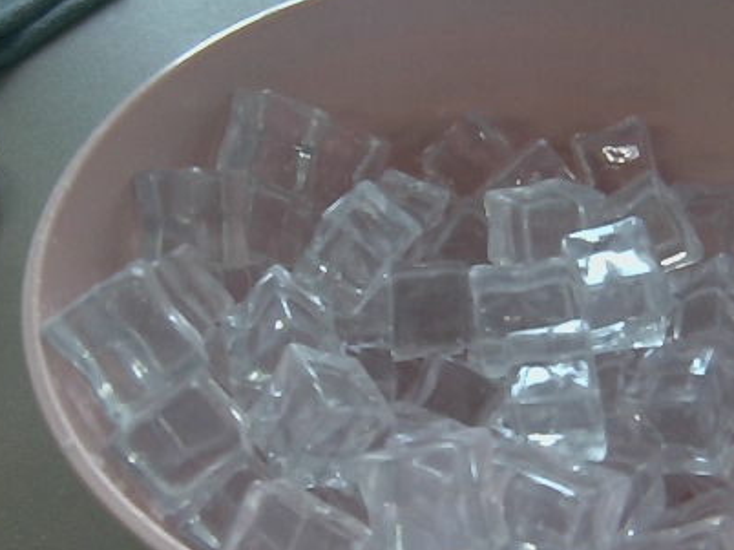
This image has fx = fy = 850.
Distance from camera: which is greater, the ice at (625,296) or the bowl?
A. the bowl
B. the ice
A.

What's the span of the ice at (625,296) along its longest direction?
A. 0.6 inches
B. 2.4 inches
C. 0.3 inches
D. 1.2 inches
D.

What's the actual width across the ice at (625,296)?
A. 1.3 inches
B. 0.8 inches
B.

